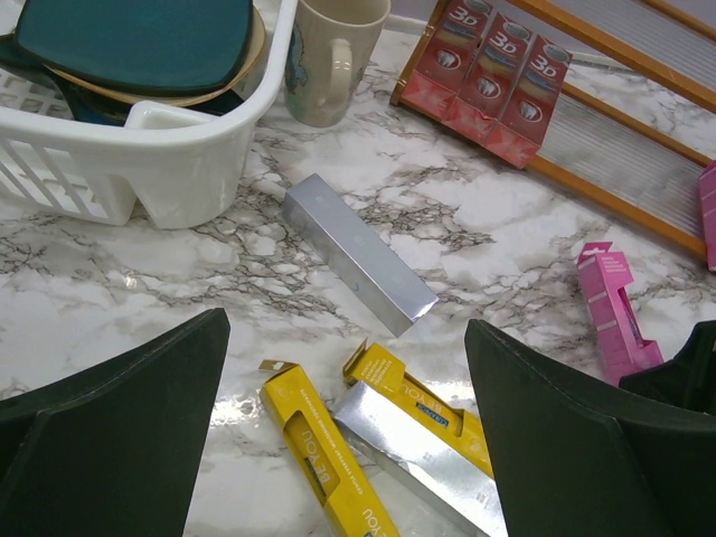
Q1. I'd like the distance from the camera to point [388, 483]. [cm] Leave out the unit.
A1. 36.3

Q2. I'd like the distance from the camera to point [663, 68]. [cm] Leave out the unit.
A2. 44.1

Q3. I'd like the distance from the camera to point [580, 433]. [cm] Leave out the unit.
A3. 7.3

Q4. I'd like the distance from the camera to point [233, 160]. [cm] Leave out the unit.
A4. 33.2

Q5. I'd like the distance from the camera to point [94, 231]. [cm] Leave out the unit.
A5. 38.8

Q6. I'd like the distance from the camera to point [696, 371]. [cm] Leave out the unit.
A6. 33.1

